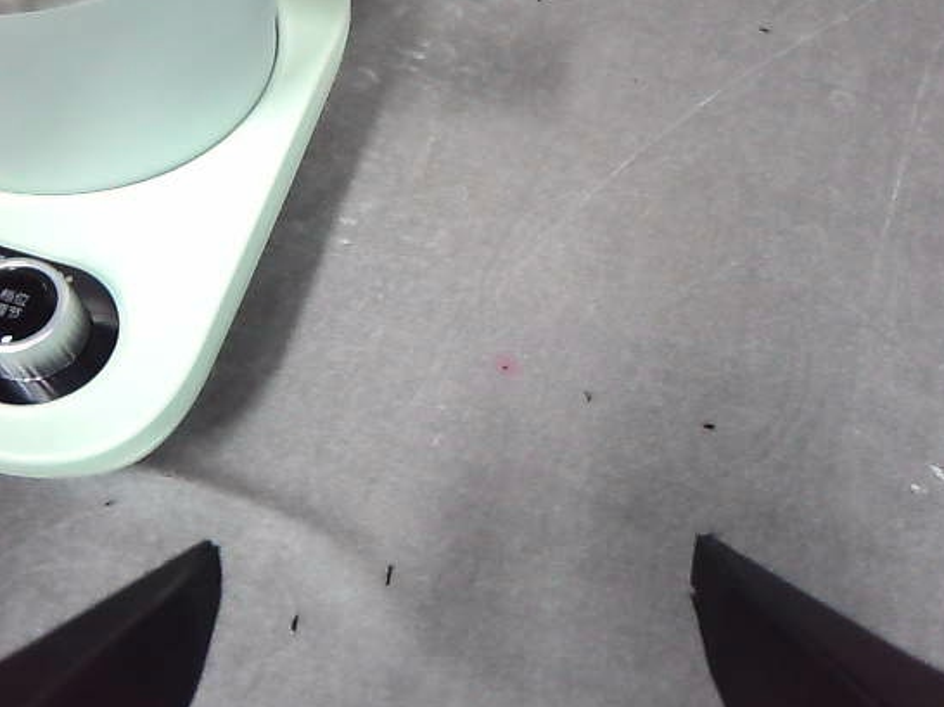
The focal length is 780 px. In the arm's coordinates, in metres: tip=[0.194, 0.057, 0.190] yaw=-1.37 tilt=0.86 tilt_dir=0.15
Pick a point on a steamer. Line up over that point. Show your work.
Steamer: pixel (78, 85)
Spot straight below the gripper: (422, 688)
Offset right in the picture ≈ -0.111 m
Offset up in the picture ≈ 0.153 m
Picture right, in the arm's axes = (cos(yaw), sin(yaw)) = (cos(-1.37), sin(-1.37)) = (0.199, -0.980)
Picture up, in the arm's axes = (-sin(yaw), cos(yaw)) = (0.980, 0.199)
Move = offset right × picture right + offset up × picture up = -0.111 × (0.199, -0.980) + 0.153 × (0.980, 0.199) = (0.128, 0.139) m
Target = tip + move = (0.194, 0.057) + (0.128, 0.139) = (0.322, 0.196) m
Length of the move = √(0.128² + 0.139²) = 0.189 m
Already lined up (within 0.02 m)? 0.189 ≥ 0.02, so no
